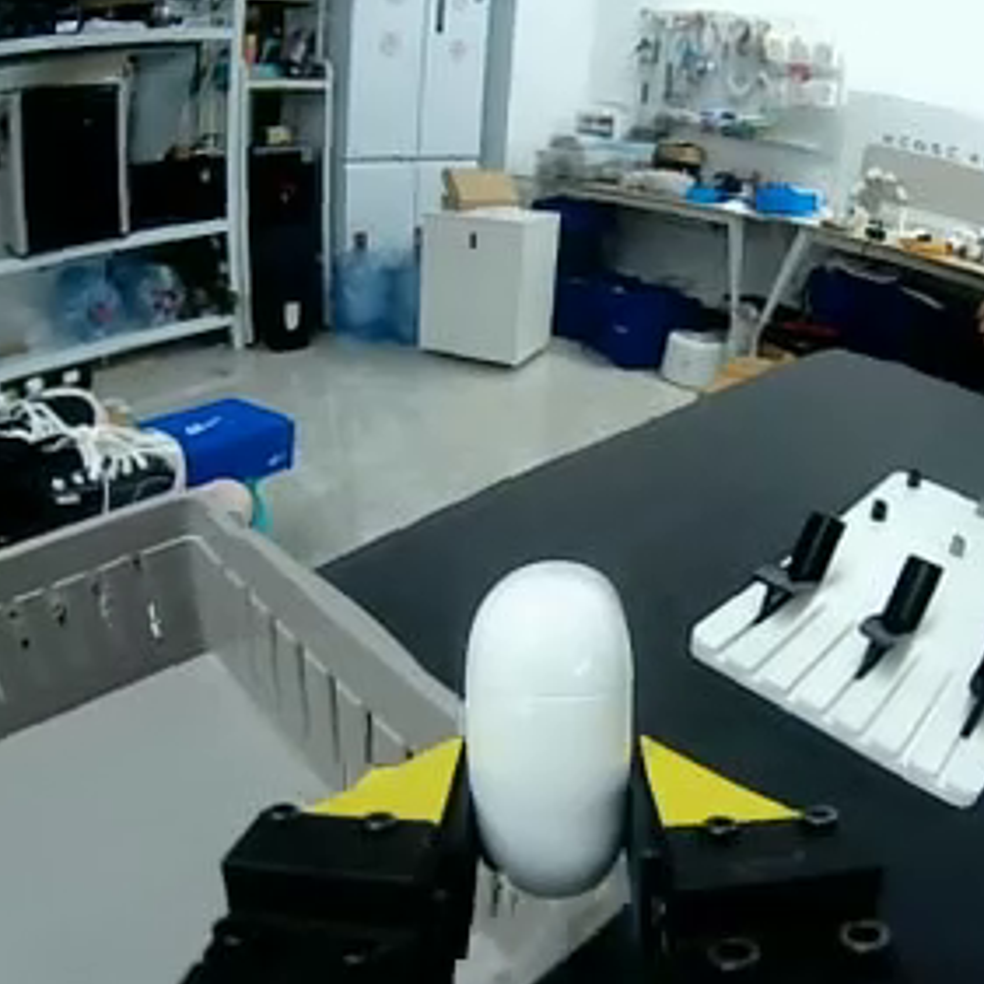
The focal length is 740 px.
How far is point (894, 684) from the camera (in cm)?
31.8
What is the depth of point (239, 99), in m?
2.573
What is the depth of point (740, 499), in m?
0.497
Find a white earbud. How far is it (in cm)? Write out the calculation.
Position in the image: (548, 653)
Endpoints: (467, 728), (632, 728)
Apparent span = 632 - 467 = 165 px
True span ≈ 2.4 cm
Distance from the camera = focal length × true span / apparent span = 740 × 2.4 / 165 = 10.8 cm
